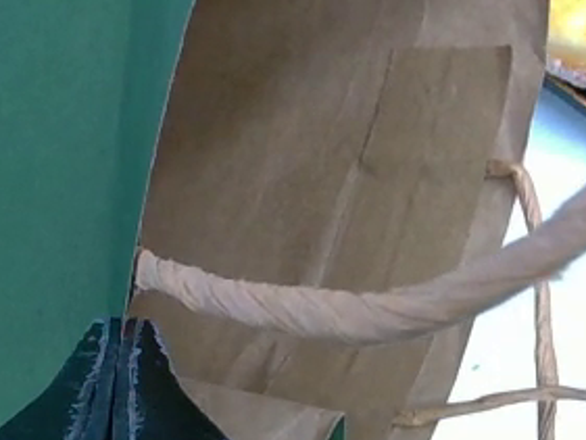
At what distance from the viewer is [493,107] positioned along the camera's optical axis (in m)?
0.245

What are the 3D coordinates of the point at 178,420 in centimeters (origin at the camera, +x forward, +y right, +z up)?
(9.5, -1.3, -2.3)

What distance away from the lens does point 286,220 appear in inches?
10.34

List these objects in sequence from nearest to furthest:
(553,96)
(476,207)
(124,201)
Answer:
(124,201)
(476,207)
(553,96)

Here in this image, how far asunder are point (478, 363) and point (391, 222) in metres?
0.134

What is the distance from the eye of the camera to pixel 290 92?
26.8 cm

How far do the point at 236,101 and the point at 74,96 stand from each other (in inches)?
4.51

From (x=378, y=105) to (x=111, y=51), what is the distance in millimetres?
120

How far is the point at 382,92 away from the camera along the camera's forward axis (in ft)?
0.848

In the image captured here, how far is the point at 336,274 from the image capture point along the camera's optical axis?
0.254 meters

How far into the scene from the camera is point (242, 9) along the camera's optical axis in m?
0.270

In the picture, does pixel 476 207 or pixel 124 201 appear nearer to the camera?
pixel 124 201

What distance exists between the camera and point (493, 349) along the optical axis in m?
0.363

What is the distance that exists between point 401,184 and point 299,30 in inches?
2.41

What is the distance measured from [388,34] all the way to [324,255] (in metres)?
0.072

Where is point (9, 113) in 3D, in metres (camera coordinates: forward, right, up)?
(0.167, -0.061, 0.023)

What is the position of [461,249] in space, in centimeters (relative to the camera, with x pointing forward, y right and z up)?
(24.0, 4.7, -0.8)

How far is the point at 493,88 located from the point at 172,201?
0.105 meters

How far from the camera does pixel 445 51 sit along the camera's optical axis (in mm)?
252

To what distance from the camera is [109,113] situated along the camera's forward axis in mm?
154

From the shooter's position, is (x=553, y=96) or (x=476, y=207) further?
(x=553, y=96)

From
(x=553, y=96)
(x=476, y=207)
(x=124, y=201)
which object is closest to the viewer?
(x=124, y=201)
